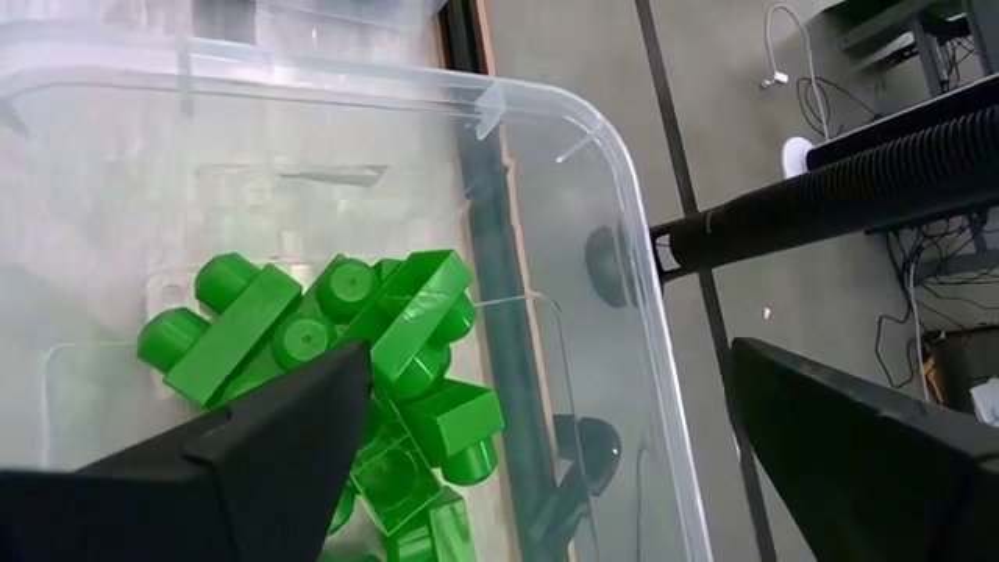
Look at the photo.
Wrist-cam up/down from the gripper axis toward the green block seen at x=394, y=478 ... Down
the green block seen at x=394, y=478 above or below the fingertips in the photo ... Below
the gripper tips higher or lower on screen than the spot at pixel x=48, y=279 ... Lower
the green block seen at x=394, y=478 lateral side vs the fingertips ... Left
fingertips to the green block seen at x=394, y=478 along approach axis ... 86 mm
